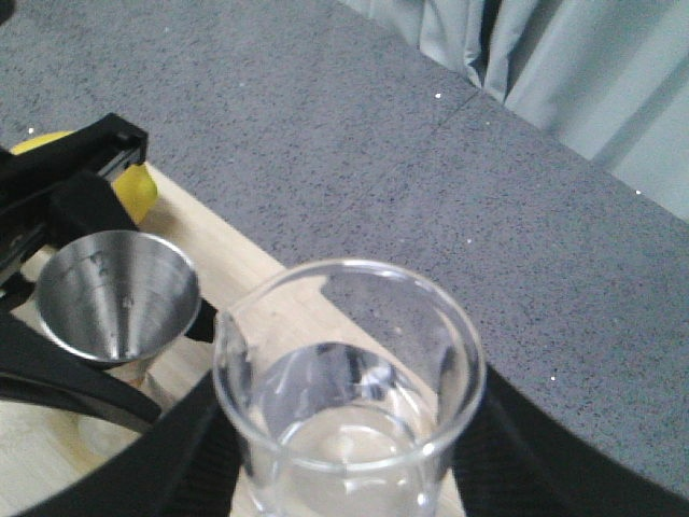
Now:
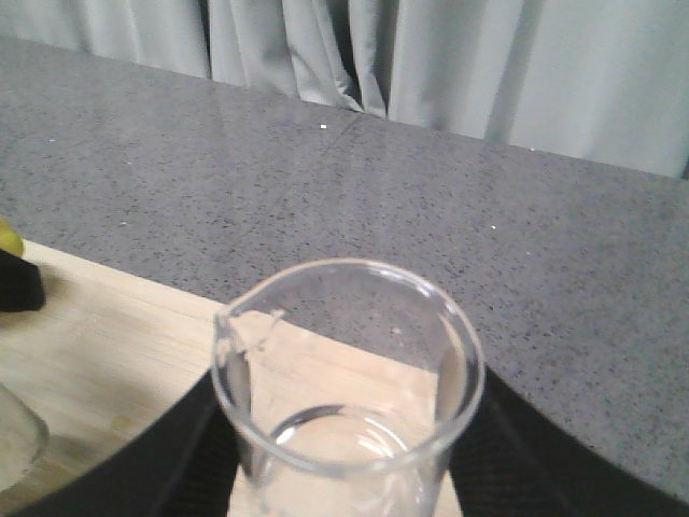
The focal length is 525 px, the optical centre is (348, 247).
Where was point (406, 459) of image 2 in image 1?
moved
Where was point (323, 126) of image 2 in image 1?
[438, 95]
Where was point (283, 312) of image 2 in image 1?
moved
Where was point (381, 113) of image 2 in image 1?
[499, 97]
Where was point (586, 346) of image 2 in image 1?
[632, 433]
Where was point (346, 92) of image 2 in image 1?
[471, 63]
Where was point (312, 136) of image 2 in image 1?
[425, 105]
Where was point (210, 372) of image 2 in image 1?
on the gripper
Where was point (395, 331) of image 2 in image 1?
moved
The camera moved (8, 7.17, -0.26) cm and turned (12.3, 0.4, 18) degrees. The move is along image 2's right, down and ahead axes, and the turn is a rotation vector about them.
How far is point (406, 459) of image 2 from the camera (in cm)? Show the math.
Match in image 1: it moved, so can't triangulate
Depth by eye: about 9.2 cm
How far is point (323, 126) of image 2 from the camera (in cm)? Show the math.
Match in image 1: (438, 95)
Lens distortion: small
With the camera's turn undone = (438, 95) rotated by (-12.3, -0.4, -18) degrees = (399, 191)
Disparity in x = 399 - 323 = 76 px
Pixels from centre = 399 - 348 = 51 px
Depth = (focal length * move right - pixels from centre * move ahead) / disparity = (525 * 8 - 51 * (-0.26)) / 76 = (4200 - (-13.26)) / 76 = 4213.26 / 76 = 55.4 cm
